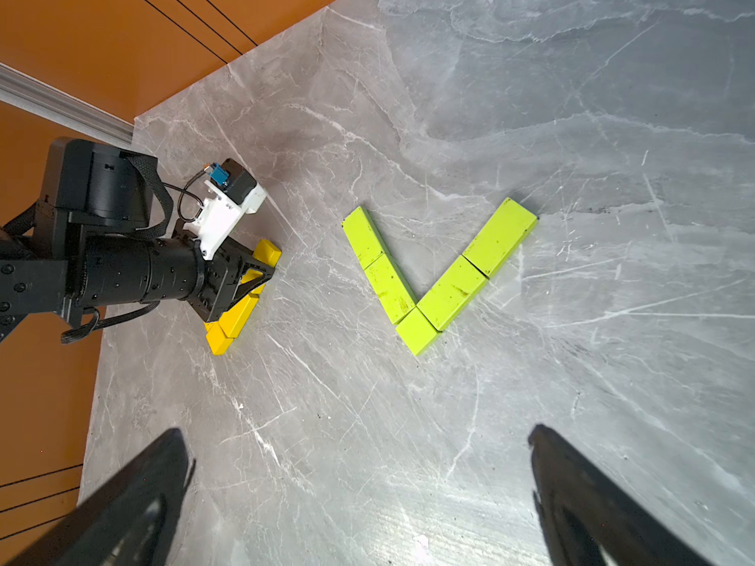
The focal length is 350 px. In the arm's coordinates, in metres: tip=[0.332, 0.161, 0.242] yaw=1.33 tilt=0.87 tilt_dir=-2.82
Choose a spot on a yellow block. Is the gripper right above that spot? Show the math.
Yellow block: pixel (270, 253)
Where the gripper would land: (510, 379)
Gap right in the image ≈ -0.272 m
Gap up in the image ≈ 0.127 m
Image right, in the arm's axes = (cos(yaw), sin(yaw)) = (cos(1.33), sin(1.33)) = (0.238, 0.971)
Image up, in the arm's axes = (-sin(yaw), cos(yaw)) = (-0.971, 0.238)
Move = gap right * image right + gap up * image up = -0.272 * (0.238, 0.971) + 0.127 * (-0.971, 0.238) = (-0.188, -0.234) m
New position = tip + move = (0.332, 0.161) + (-0.188, -0.234) = (0.144, -0.073) m
Distance to move = sqrt((-0.188)^2 + (-0.234)^2) = 0.300 m
Lined up (within 0.02 m)? 0.300 >= 0.02, so no
